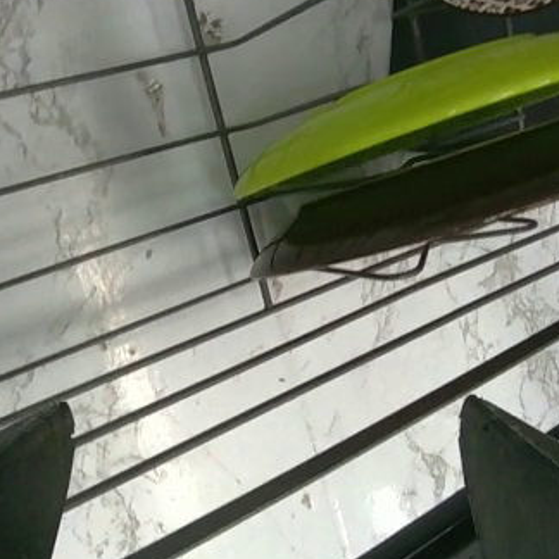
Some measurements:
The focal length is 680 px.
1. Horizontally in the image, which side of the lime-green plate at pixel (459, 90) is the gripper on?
left
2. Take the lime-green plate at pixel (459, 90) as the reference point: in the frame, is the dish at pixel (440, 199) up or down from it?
down
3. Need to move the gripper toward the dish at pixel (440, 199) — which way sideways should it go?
right
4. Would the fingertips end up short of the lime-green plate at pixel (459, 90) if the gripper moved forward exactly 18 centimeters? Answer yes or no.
no
